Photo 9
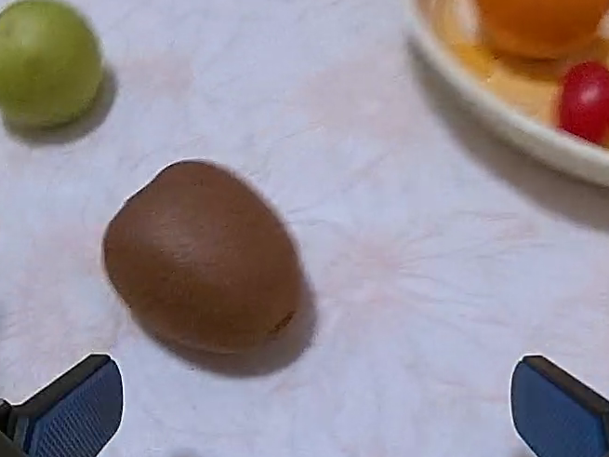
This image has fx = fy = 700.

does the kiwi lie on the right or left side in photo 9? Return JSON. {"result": "left"}
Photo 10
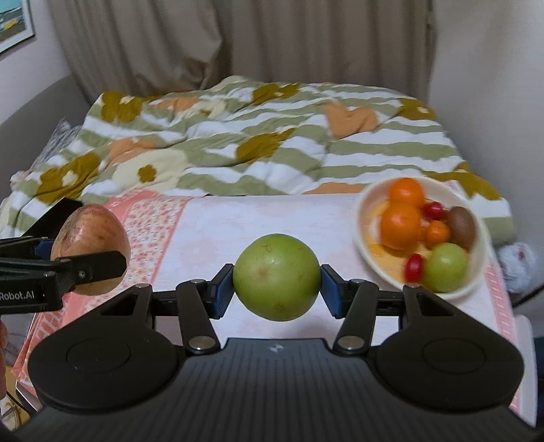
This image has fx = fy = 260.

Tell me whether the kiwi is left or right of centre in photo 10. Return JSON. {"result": "right"}
